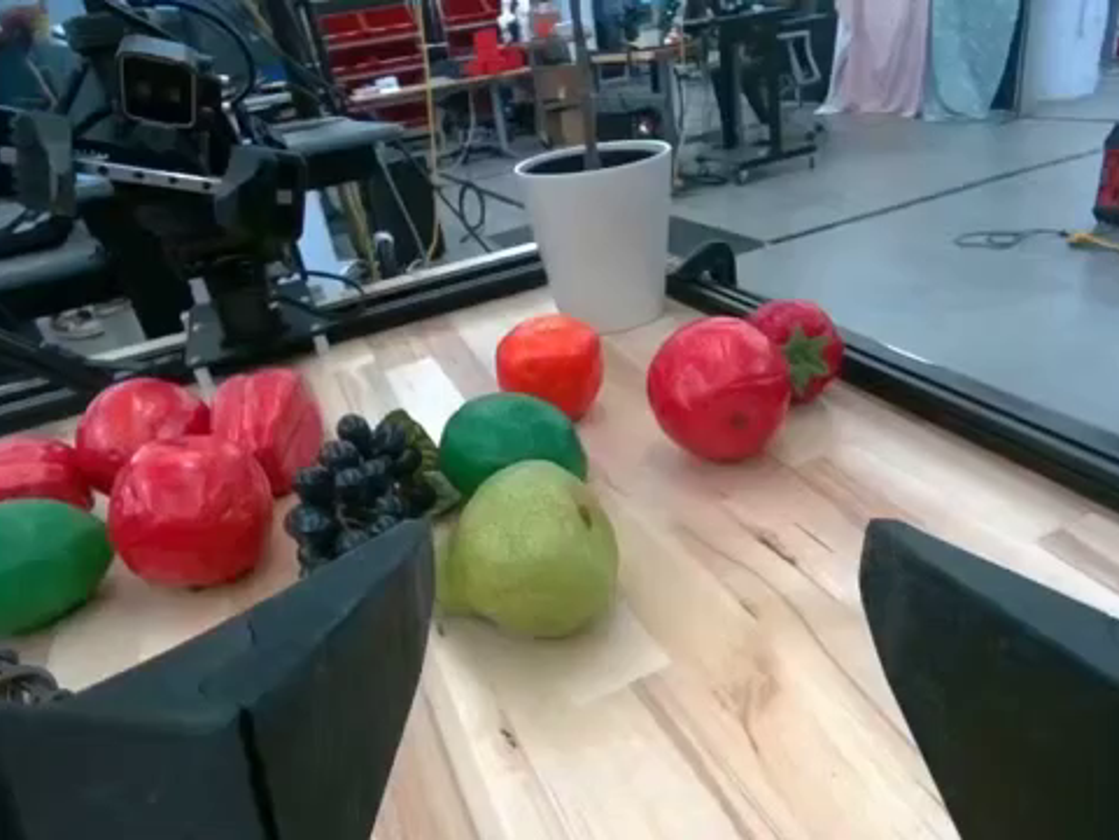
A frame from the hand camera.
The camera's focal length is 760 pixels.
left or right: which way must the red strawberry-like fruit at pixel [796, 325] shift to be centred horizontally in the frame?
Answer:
left
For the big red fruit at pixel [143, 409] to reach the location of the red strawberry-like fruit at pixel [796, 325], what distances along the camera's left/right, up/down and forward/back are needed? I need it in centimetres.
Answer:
41.1 right, 5.1 up, 1.3 back
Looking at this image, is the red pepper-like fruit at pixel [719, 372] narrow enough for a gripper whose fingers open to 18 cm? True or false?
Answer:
True
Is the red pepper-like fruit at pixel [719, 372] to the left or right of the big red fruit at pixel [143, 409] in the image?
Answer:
right
